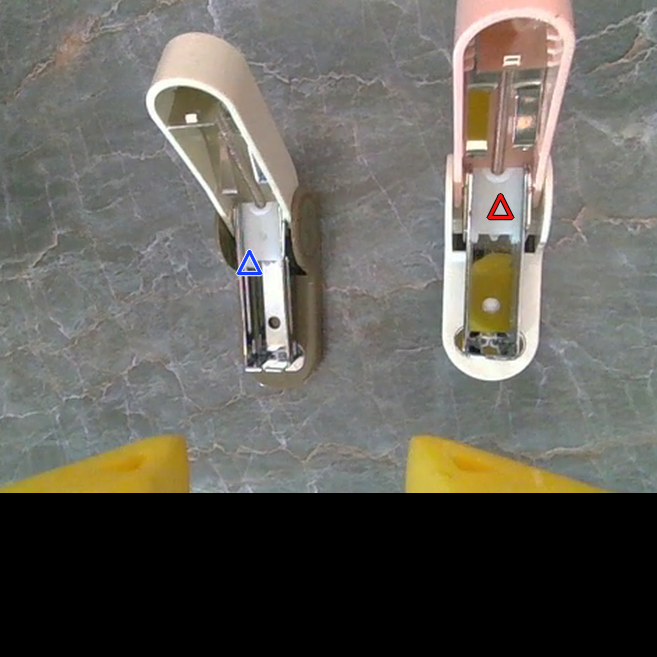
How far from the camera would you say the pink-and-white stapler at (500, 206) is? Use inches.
5.8 in
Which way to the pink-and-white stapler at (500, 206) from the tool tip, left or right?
right
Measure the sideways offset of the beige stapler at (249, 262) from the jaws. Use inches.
0.6 in to the left
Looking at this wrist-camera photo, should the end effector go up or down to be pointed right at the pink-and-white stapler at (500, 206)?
up
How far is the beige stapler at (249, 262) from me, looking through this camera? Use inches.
6.7 in
